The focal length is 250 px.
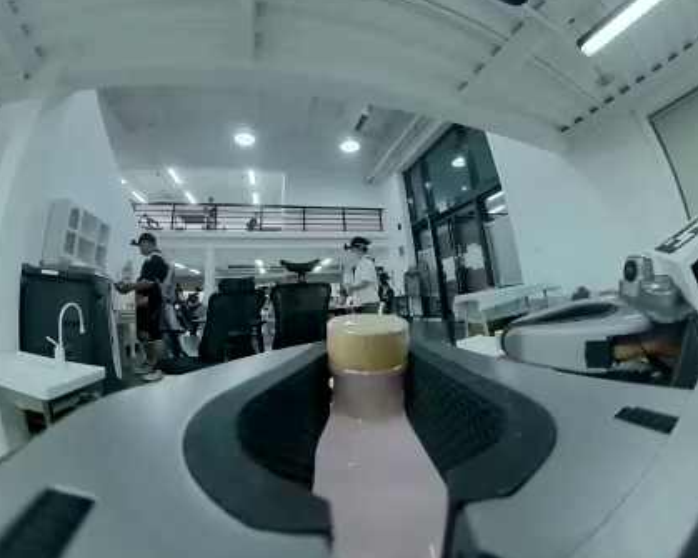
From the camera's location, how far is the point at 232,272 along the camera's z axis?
819.7 cm

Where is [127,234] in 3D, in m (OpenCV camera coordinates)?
(-4.295, -0.648, 3.917)

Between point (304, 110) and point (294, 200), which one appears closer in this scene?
point (304, 110)

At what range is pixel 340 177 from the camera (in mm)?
8753

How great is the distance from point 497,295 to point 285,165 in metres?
7.781

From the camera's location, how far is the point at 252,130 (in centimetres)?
620.4

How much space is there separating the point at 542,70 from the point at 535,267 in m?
2.975

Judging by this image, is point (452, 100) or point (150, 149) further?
point (150, 149)

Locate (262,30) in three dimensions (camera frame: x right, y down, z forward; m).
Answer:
(-0.674, -1.753, 1.201)

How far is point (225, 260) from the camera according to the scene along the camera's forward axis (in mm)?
7959

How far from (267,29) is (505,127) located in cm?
261.5

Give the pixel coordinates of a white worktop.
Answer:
(37, 378)

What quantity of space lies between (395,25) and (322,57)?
62.8cm

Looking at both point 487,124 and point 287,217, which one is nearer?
point 487,124

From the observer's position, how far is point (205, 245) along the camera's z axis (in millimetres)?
7300

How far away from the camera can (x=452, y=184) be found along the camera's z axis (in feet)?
19.270

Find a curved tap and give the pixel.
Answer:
[60, 348]

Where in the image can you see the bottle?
[373,488]

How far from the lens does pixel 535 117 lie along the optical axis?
2.217 metres

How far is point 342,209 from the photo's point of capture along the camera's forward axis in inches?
332.80
